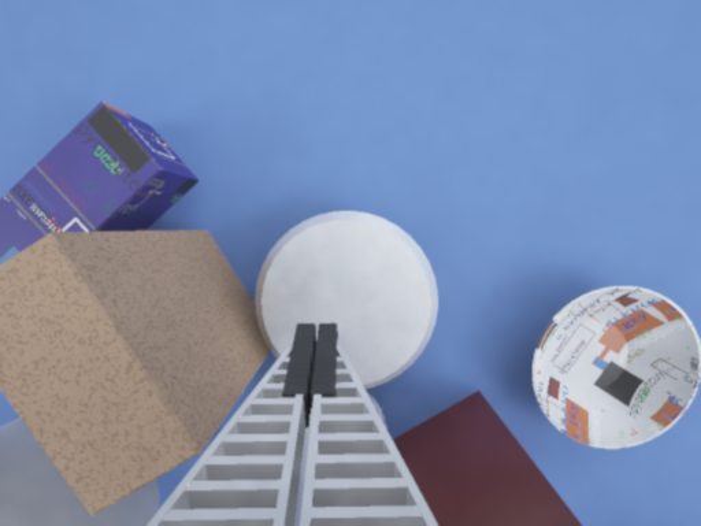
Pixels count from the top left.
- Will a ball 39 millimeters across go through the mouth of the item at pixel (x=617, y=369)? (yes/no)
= Yes.
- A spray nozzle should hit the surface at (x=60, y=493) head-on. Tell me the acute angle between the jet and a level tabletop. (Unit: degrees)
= 1
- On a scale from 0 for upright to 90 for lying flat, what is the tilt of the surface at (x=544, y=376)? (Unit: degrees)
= 47
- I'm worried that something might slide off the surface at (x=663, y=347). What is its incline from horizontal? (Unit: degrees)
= 41
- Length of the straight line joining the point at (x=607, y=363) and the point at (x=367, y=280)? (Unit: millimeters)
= 145
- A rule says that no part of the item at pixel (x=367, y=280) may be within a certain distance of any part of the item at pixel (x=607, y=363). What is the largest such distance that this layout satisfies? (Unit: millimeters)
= 53
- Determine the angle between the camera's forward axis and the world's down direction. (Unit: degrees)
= 6
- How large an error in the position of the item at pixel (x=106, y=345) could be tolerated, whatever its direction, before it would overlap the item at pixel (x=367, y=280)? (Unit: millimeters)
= 5
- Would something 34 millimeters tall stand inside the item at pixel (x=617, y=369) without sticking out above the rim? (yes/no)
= No.
